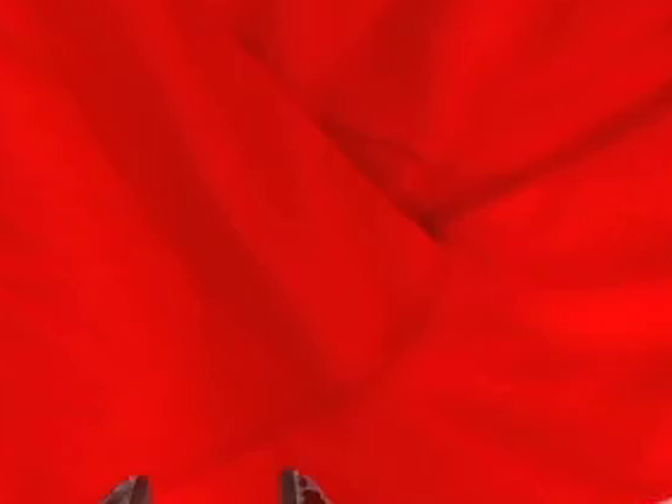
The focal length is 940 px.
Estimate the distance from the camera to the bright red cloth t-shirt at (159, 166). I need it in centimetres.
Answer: 26.6 cm
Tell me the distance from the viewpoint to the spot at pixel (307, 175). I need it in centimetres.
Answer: 26.7 cm
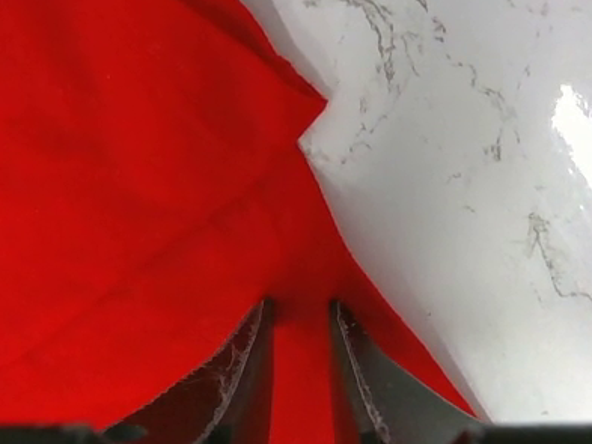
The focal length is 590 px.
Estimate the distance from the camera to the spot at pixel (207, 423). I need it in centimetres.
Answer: 7.8 cm
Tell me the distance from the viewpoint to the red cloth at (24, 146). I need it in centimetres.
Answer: 15.9 cm
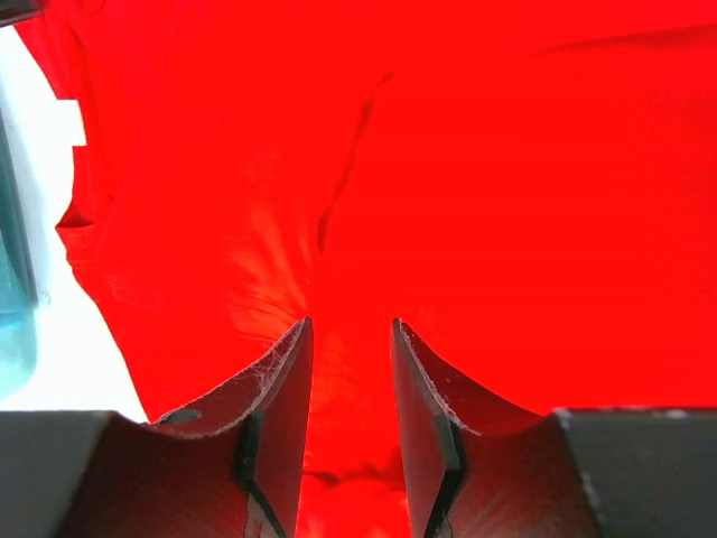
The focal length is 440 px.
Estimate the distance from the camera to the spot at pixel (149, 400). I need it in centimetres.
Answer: 31.5 cm
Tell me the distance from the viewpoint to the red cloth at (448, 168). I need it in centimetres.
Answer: 17.4 cm
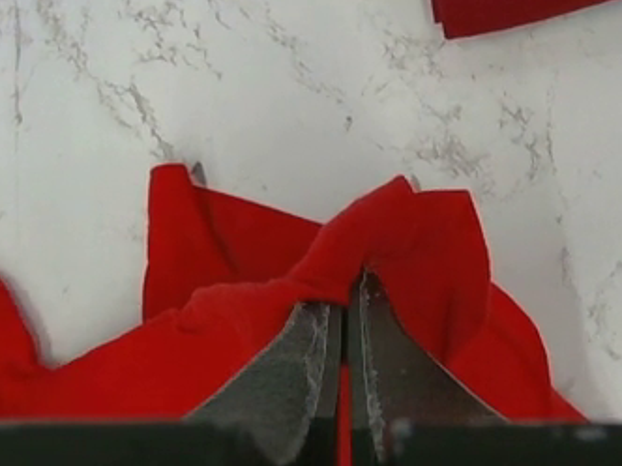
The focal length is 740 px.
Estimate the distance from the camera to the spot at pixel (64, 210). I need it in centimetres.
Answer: 44.7 cm
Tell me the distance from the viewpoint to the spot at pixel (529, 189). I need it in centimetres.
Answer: 41.5 cm
